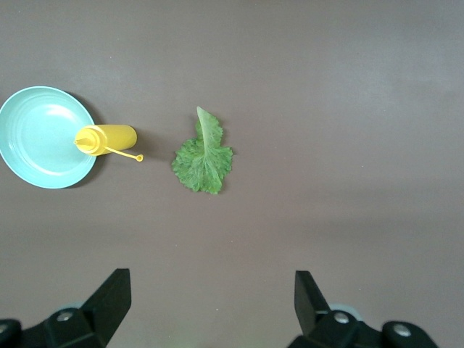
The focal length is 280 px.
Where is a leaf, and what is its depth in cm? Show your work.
Location: (201, 163)
Edges: (190, 188), (220, 126)
Span in pixels = √((220 − 190)² + (188 − 126)²) = 69 px
Real span ≈ 14.1 cm
Distance = focal length × real span / span in pixels = 280 × 14.1 / 69 = 57.2 cm
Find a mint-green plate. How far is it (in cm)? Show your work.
Location: (42, 119)
Edges: (47, 87), (47, 188)
Span in pixels = 188 − 87 = 101 px
Real span ≈ 19.8 cm
Distance = focal length × real span / span in pixels = 280 × 19.8 / 101 = 54.9 cm
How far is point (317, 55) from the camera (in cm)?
53.5
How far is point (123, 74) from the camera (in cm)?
54.3
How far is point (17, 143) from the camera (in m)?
0.560
